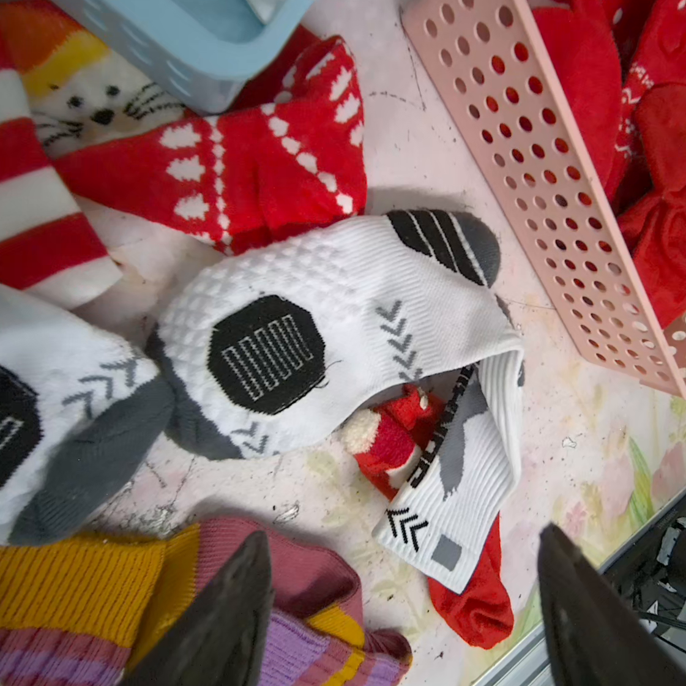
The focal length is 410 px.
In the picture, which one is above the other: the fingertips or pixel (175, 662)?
the fingertips

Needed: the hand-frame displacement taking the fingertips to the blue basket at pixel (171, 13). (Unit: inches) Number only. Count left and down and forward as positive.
(2.3, -4.1, 2.4)

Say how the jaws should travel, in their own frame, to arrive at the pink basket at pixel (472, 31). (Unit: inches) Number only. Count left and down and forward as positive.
(-1.2, -4.5, 6.5)

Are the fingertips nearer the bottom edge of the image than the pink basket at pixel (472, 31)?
yes

